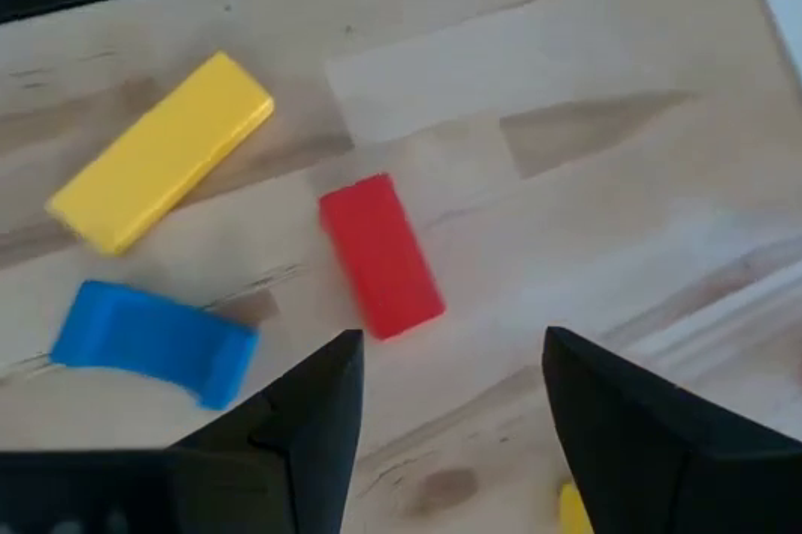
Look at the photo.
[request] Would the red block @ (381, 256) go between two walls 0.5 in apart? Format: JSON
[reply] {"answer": false}
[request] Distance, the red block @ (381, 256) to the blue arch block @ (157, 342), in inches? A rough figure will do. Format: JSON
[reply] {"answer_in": 4}
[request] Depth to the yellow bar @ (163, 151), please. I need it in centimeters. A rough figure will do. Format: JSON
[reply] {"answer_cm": 19}
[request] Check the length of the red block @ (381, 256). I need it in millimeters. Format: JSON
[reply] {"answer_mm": 60}
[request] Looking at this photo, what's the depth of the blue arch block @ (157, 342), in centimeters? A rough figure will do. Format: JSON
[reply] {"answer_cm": 18}
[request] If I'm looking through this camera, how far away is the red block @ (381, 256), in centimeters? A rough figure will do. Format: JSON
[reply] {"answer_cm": 19}
